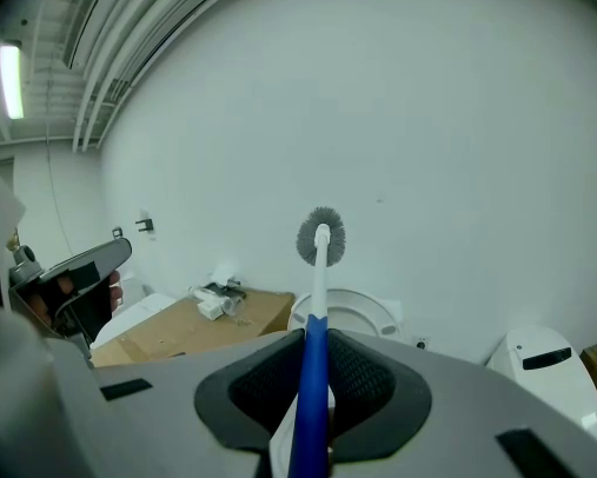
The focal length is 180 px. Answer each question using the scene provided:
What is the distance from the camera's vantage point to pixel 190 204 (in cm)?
96.8

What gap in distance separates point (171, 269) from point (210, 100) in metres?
1.14

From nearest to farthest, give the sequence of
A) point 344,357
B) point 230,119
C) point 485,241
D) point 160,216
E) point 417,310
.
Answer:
point 344,357 < point 485,241 < point 417,310 < point 230,119 < point 160,216

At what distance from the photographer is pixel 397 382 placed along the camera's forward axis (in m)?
0.05

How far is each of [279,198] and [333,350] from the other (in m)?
0.68

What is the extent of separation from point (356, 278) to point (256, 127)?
2.483 ft

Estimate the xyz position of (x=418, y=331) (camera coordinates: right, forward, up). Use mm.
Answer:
(489, 580, -384)

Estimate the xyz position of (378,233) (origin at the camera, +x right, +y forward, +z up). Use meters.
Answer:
(0.280, 0.584, 0.020)

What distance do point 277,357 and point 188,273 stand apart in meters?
1.28

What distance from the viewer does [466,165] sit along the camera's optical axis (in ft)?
1.32

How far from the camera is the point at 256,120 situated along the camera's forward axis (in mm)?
693

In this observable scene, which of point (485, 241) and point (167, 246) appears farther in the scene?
point (167, 246)

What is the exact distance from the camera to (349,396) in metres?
0.07

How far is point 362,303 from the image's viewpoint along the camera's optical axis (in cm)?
43.2

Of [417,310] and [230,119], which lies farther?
[230,119]

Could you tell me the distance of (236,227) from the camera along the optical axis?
0.85 metres

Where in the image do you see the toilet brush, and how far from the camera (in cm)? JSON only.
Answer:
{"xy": [316, 400], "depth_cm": 7.2}

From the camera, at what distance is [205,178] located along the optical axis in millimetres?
878
